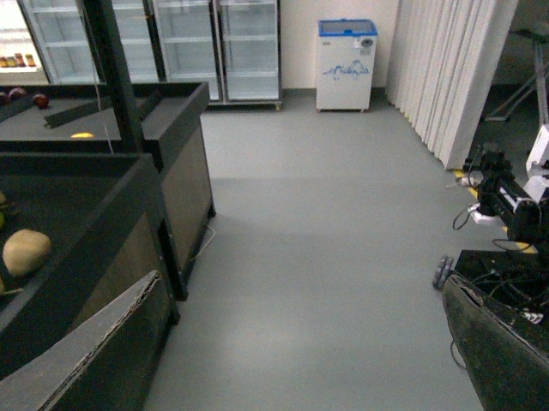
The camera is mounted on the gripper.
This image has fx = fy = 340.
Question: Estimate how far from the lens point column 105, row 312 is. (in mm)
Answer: 80mm.

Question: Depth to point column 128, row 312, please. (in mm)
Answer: Depth: 79mm.

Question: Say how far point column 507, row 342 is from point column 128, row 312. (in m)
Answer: Looks like 0.086m.

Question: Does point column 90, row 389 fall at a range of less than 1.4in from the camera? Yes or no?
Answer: No.

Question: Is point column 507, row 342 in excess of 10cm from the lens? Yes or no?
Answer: No.

